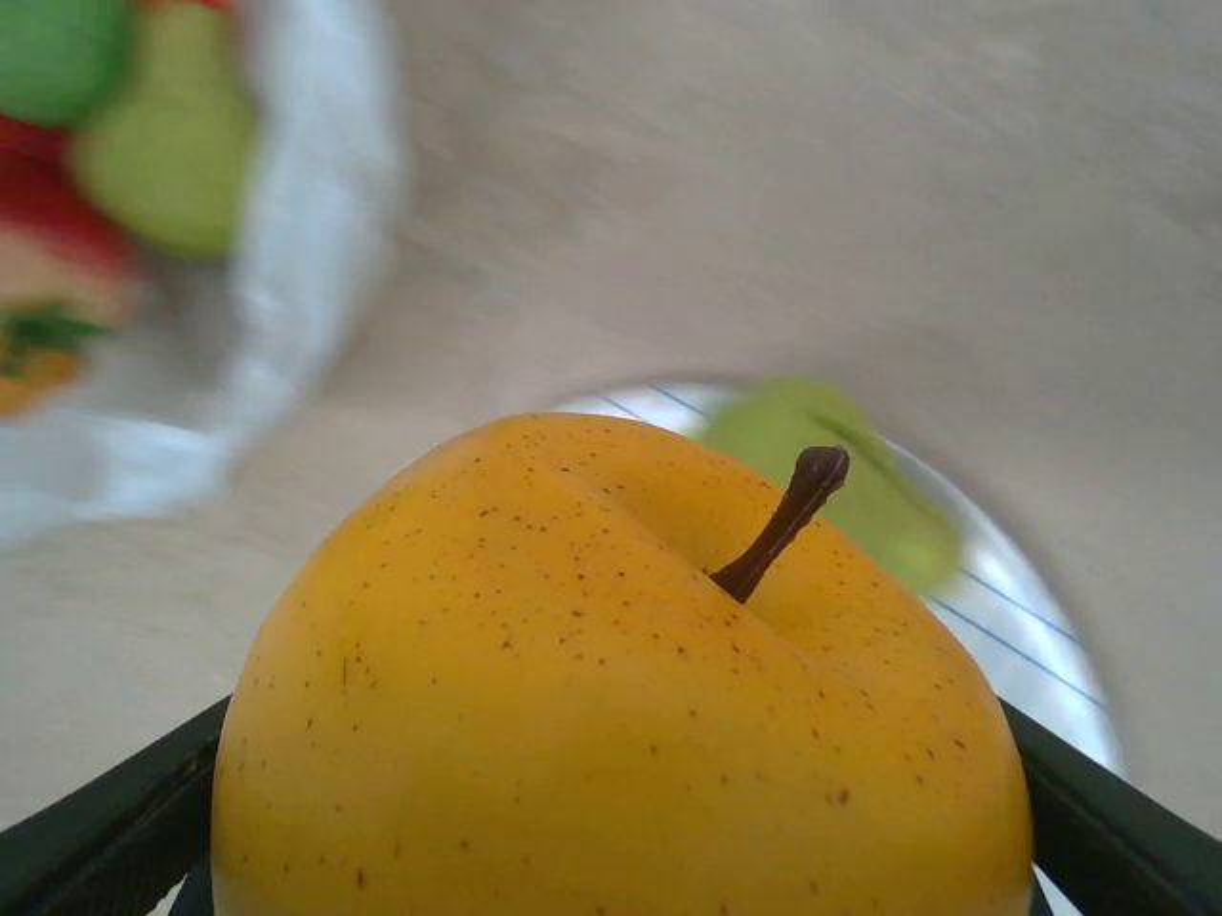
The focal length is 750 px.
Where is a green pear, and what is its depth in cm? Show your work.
Location: (163, 157)
Endpoints: (131, 232), (232, 46)
Apparent span = sqrt((232 - 131)**2 + (232 - 46)**2) = 212 px
True span ~ 7.9 cm
Distance = focal length * true span / apparent span = 750 * 7.9 / 212 = 27.9 cm
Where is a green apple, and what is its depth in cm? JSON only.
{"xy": [65, 48], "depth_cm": 25.2}
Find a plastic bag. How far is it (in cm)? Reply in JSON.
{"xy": [235, 342], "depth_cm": 32.4}
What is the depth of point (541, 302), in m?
0.290
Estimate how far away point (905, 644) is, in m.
0.078
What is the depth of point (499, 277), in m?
0.296
